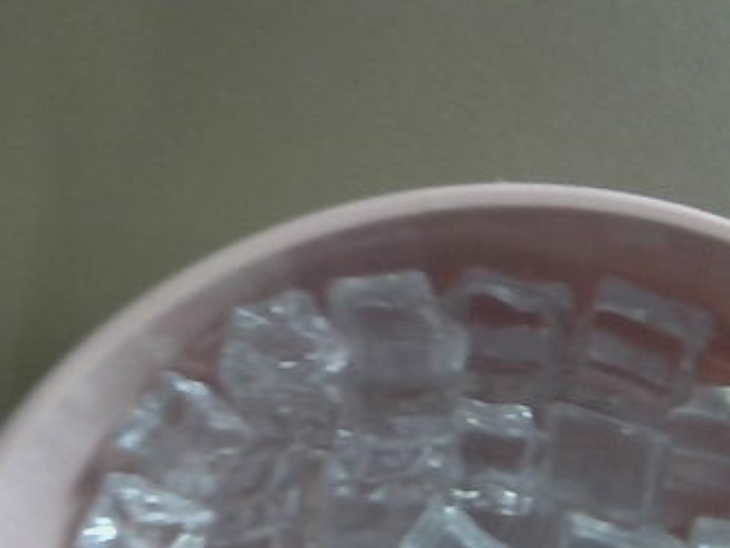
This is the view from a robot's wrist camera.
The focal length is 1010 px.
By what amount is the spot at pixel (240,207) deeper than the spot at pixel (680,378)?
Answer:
The distance from the camera to the spot at pixel (240,207) minus the distance to the spot at pixel (680,378) comes out to 4.7cm.
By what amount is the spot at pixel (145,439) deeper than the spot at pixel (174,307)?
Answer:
The distance from the camera to the spot at pixel (145,439) minus the distance to the spot at pixel (174,307) comes out to 4.1cm.
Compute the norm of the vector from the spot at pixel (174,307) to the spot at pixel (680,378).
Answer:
The segment joining the spot at pixel (174,307) and the spot at pixel (680,378) has a length of 10.6cm.
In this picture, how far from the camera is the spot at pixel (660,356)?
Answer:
The distance from the camera to the spot at pixel (660,356) comes out to 20.5cm.
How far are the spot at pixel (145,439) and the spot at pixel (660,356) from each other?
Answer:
The real-world distance between the spot at pixel (145,439) and the spot at pixel (660,356) is approximately 10.4cm.
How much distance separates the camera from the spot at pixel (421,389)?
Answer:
The spot at pixel (421,389) sits 20.3cm from the camera.
